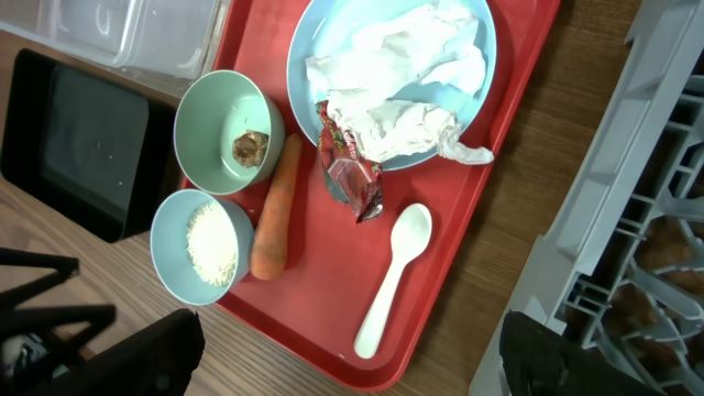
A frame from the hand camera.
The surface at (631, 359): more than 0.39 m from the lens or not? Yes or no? No.
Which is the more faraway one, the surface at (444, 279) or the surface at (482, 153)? The surface at (444, 279).
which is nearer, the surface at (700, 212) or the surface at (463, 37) The surface at (700, 212).
